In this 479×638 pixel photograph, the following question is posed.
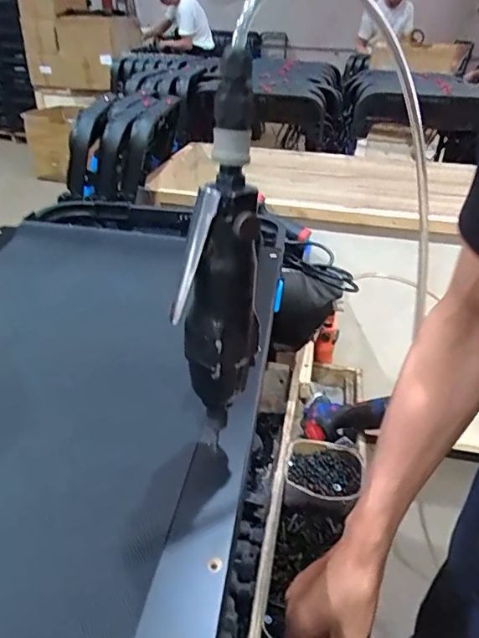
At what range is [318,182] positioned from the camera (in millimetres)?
1788

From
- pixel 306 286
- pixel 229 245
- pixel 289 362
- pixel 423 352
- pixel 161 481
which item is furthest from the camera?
pixel 289 362

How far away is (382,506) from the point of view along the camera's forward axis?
1.458 feet

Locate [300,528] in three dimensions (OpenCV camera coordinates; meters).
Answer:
(0.086, 0.299, 0.681)

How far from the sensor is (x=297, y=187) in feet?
5.710

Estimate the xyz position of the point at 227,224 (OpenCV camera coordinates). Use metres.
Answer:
(-0.008, -0.061, 0.310)

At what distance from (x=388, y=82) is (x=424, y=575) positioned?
1.871 meters

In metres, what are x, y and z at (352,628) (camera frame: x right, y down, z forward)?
(0.102, 0.280, 0.432)

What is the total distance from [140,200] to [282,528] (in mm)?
908

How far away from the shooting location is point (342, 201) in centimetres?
181.0

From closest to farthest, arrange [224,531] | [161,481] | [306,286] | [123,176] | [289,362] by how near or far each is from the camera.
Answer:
1. [224,531]
2. [161,481]
3. [306,286]
4. [289,362]
5. [123,176]

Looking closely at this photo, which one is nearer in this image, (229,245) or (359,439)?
(229,245)

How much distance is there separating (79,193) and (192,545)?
41.25 inches

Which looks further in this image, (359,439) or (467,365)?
(359,439)

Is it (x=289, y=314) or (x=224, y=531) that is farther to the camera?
(x=289, y=314)

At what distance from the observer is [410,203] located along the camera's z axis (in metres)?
1.859

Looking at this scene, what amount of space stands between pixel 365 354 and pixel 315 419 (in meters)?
0.558

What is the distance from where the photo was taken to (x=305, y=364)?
3.327 ft

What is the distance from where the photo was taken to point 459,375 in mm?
432

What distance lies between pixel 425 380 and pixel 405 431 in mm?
51

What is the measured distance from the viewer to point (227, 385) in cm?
35.9

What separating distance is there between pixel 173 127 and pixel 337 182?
0.641 meters

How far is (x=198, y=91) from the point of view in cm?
194.4
